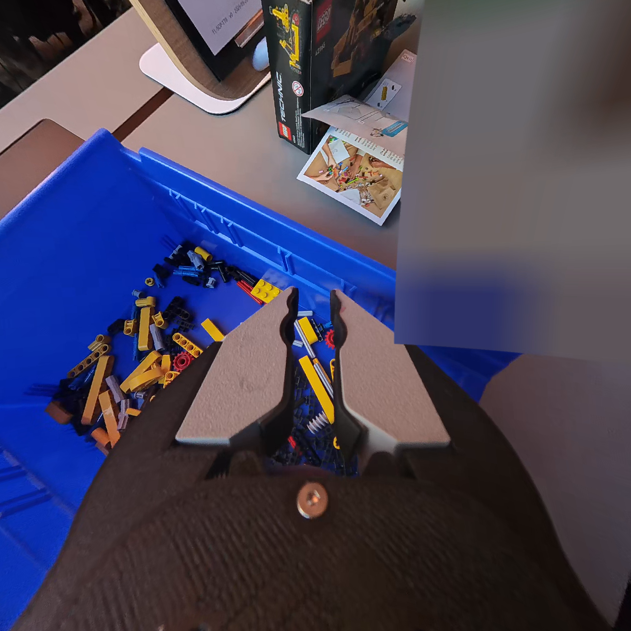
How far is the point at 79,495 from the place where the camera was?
6.56 inches

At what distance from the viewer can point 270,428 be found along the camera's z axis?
2.73 inches

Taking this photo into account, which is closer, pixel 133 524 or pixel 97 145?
pixel 133 524

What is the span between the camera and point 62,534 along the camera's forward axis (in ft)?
0.473

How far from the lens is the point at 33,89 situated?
1.120ft

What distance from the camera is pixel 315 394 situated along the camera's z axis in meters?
0.213

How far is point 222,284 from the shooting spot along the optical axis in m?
0.248

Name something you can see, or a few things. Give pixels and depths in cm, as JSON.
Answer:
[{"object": "leaflet", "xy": [355, 174], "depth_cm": 25.8}, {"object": "blue bin", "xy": [102, 211], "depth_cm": 19.3}, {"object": "wooden stand", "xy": [191, 68], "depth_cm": 20.8}, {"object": "black Lego box", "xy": [307, 68], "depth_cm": 20.8}]

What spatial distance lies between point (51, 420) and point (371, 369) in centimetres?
26.6

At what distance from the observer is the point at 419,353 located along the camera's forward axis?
0.090 m

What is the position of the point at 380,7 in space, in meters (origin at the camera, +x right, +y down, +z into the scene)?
(0.059, -0.279, 0.239)

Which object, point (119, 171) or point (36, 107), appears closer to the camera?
point (119, 171)

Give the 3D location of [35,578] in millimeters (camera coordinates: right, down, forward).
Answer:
(-131, 123, 124)

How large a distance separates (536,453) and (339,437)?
208mm

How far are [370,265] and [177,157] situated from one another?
0.943 feet

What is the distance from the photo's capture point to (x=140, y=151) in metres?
0.166

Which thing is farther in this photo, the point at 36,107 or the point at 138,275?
the point at 36,107

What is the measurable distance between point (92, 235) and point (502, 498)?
0.867 ft
